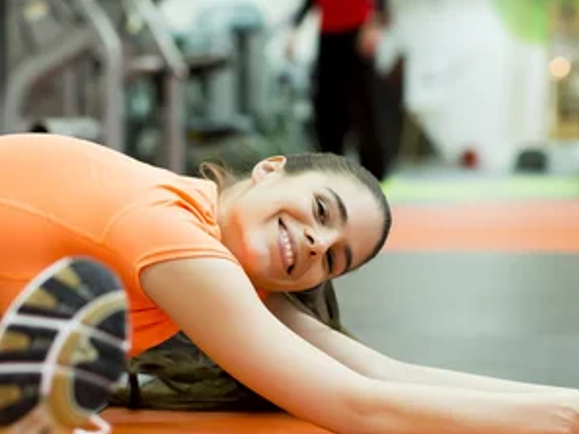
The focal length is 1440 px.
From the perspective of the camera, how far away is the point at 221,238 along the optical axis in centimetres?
230

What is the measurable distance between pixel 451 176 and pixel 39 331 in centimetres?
1269

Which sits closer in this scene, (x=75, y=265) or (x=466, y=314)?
(x=75, y=265)

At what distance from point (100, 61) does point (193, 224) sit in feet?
16.6

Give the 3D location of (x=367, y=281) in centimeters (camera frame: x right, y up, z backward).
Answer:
(28, -23, -517)

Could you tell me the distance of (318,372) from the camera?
7.00ft

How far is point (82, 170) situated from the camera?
2.21 m

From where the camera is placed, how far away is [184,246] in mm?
2091

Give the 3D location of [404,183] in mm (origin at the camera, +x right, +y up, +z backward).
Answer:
(990, 285, -12434)

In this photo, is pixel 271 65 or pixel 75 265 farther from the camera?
pixel 271 65

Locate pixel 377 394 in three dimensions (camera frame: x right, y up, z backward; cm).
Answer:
(14, -28, -228)

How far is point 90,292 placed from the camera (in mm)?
1528

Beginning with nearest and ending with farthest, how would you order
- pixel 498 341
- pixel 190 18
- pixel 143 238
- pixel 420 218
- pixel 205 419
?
pixel 143 238, pixel 205 419, pixel 498 341, pixel 420 218, pixel 190 18

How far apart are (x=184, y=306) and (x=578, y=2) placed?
1915 centimetres

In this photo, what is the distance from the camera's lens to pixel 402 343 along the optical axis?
376cm

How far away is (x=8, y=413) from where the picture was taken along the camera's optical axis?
1.50 metres

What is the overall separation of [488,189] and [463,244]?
4.88m

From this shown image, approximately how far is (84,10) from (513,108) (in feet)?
45.4

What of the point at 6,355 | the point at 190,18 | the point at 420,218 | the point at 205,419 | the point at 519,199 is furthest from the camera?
the point at 190,18

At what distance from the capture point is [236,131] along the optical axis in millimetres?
11171

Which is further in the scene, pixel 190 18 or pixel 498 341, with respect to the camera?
pixel 190 18

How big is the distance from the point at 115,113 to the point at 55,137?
15.9ft

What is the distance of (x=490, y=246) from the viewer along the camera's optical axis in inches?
257
